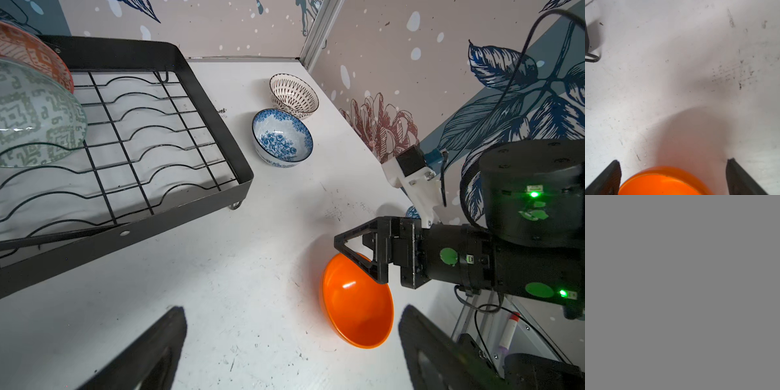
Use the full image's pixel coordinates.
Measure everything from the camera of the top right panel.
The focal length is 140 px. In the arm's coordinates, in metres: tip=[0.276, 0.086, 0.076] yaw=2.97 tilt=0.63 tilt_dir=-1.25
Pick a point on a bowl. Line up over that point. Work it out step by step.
Bowl: pixel (665, 191)
Where the gripper would land: (690, 140)
Gap right in the picture ≈ -0.027 m
Gap up in the picture ≈ -0.051 m
Picture right, in the arm's axes = (cos(yaw), sin(yaw)) = (cos(2.97), sin(2.97)) = (-0.985, 0.171)
Picture up, in the arm's axes = (-sin(yaw), cos(yaw)) = (-0.171, -0.985)
Move = gap right × picture right + gap up × picture up = -0.027 × (-0.985, 0.171) + (-0.051) × (-0.171, -0.985) = (0.035, 0.046) m
New position = tip + move = (0.276, 0.086) + (0.035, 0.046) = (0.311, 0.132) m
Length of the move = √(0.035² + 0.046²) = 0.058 m
Lined up before moving (within 0.02 m)? 0.058 ≥ 0.02, so no
